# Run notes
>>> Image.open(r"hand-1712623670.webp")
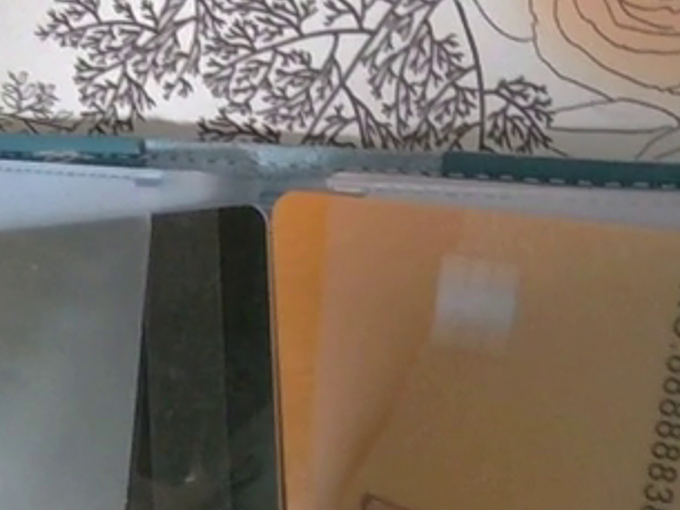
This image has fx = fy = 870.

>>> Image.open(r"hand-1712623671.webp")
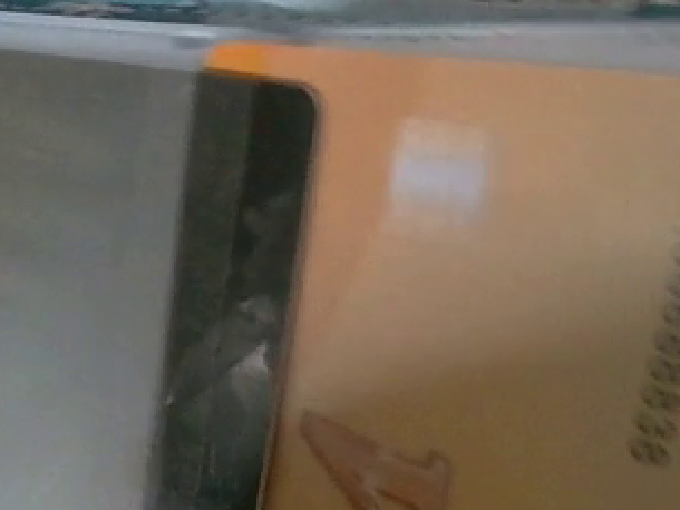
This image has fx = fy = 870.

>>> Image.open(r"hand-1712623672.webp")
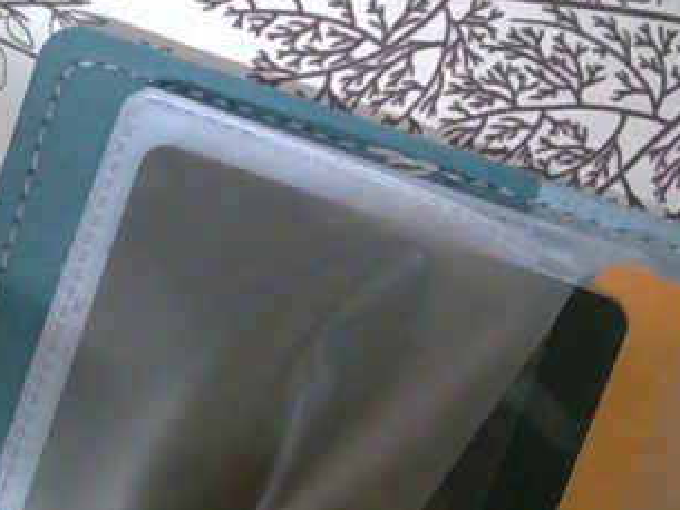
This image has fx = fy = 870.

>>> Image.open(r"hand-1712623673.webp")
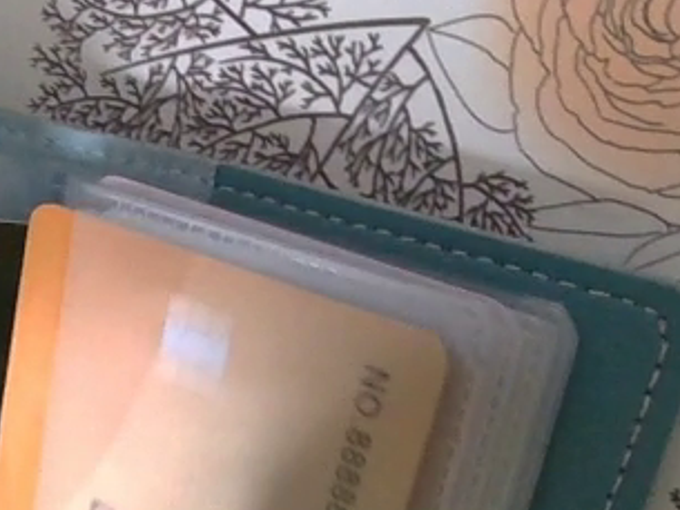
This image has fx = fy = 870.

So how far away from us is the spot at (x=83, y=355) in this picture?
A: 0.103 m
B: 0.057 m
A
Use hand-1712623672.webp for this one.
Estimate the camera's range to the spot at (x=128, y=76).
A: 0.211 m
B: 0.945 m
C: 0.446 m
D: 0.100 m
D
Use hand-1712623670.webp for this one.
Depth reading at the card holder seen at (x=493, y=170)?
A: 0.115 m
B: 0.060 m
A
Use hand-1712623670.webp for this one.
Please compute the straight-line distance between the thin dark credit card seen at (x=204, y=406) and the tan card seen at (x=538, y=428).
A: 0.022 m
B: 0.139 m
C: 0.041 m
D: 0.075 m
C
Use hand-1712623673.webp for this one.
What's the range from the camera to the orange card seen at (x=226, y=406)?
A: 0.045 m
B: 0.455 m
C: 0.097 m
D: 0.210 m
C
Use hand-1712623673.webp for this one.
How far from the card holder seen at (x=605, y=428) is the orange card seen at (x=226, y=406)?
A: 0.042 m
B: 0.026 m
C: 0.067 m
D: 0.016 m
A
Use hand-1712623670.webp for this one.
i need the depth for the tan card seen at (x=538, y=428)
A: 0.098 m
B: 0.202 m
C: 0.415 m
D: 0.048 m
A
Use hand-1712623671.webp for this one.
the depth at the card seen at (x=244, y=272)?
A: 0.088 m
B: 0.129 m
A
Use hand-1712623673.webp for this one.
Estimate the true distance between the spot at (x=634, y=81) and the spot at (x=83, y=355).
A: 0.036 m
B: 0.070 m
B
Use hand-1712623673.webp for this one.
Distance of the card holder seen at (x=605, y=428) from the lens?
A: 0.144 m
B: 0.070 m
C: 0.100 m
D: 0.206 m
C
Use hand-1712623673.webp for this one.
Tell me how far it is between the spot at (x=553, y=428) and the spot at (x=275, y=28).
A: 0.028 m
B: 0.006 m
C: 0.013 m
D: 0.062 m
D
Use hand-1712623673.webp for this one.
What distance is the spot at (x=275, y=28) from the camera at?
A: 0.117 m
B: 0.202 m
A
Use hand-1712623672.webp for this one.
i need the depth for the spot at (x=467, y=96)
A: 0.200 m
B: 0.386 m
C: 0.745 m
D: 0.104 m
D
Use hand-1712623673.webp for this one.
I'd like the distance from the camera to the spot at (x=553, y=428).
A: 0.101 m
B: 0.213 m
A
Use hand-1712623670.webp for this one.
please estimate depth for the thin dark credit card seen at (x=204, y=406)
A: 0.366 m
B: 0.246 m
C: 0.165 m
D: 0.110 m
D
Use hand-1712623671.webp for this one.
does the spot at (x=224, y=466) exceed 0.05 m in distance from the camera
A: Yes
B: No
A
